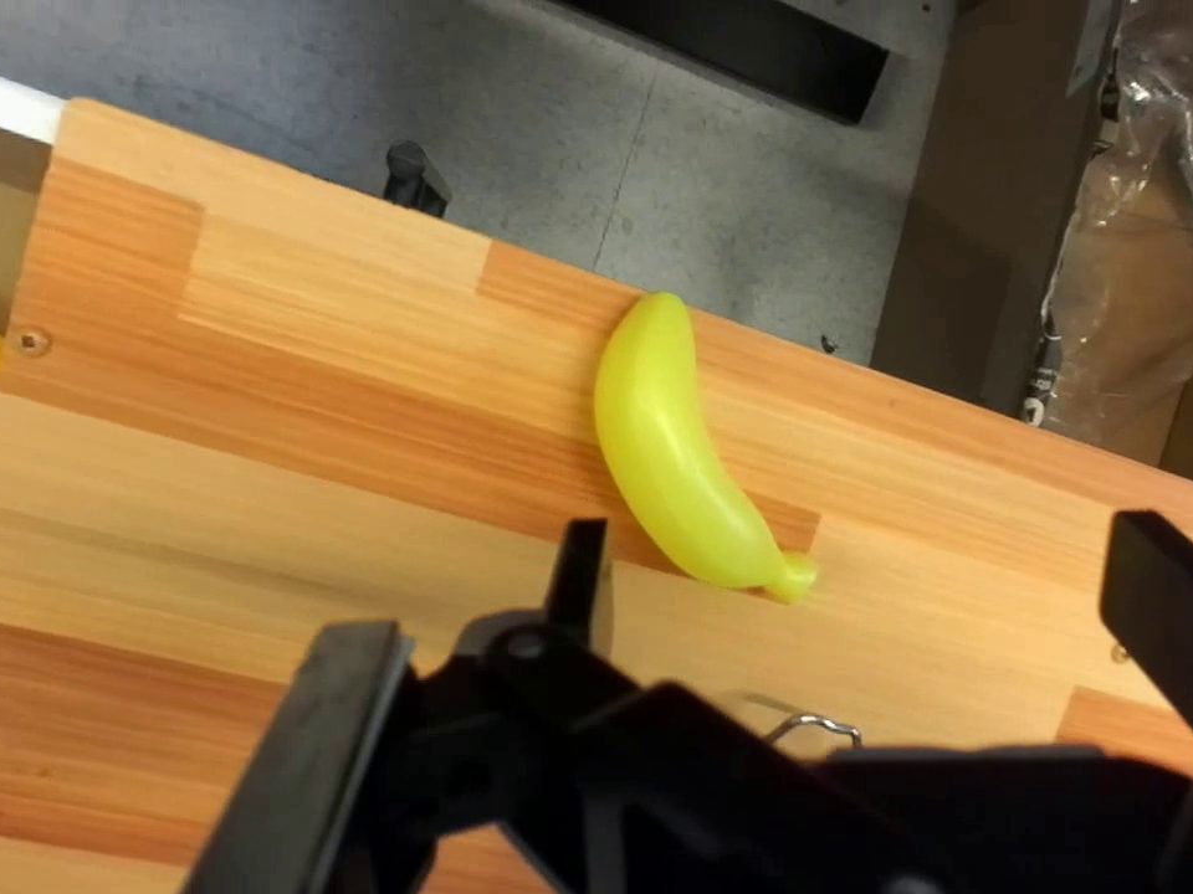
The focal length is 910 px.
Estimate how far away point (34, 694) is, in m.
0.240
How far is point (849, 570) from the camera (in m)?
0.280
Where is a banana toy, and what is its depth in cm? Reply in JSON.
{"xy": [699, 517], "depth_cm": 23.9}
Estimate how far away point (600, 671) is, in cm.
10.7
